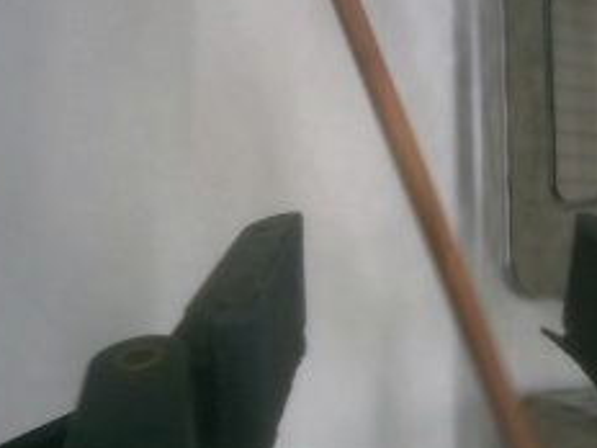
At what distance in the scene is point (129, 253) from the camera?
190 mm

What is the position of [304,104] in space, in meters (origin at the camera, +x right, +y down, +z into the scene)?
(0.003, -0.044, 0.206)

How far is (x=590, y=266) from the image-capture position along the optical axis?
0.281ft

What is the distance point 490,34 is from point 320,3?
0.073m

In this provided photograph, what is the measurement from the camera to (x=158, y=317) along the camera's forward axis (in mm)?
190

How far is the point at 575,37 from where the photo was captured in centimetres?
17.8

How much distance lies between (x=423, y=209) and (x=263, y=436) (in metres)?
0.149

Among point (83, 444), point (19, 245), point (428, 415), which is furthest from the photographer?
point (428, 415)

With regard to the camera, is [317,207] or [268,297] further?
[317,207]

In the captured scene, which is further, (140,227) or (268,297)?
(140,227)

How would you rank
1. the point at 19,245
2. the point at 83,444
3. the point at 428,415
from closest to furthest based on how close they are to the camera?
the point at 83,444 → the point at 19,245 → the point at 428,415

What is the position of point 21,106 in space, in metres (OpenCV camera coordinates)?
(-0.085, -0.037, 0.188)

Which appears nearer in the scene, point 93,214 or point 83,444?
point 83,444

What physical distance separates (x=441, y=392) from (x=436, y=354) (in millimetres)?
15

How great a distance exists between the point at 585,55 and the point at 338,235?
105mm

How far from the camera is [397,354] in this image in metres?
0.205

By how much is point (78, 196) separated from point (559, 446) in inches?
7.08

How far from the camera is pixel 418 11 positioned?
21.8cm

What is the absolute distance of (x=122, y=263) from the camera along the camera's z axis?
19.0 cm

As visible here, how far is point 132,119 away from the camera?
0.636 feet

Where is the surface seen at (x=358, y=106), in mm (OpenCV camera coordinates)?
(23, -44, 210)

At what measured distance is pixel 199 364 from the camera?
0.070 meters
